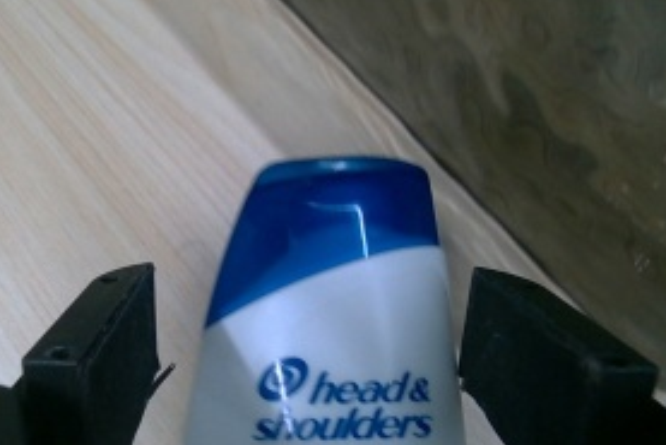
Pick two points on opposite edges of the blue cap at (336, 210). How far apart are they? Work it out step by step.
Physical span ~ 4.7 cm
Edges: (226, 250), (426, 178)
Span in pixels = sqrt((426 - 226)**2 + (250 - 178)**2) = 213 px
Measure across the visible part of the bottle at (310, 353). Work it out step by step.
Physical span ~ 4.7 cm
Edges: (203, 353), (453, 353)
Span in pixels = 453 - 203 = 250 px
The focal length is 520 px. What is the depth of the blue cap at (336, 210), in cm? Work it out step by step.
Depth = focal length * physical span / span in pixels = 520 * 4.7 / 213 = 11.5 cm
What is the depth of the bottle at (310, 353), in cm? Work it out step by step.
Depth = focal length * physical span / span in pixels = 520 * 4.7 / 250 = 9.8 cm
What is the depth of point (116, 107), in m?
0.152
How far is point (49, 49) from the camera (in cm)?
15.7
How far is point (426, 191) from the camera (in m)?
0.117
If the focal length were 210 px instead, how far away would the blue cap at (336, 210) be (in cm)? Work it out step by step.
Depth = focal length * physical span / span in pixels = 210 * 4.7 / 213 = 4.6 cm
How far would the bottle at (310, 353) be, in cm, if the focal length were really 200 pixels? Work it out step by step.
Depth = focal length * physical span / span in pixels = 200 * 4.7 / 250 = 3.8 cm
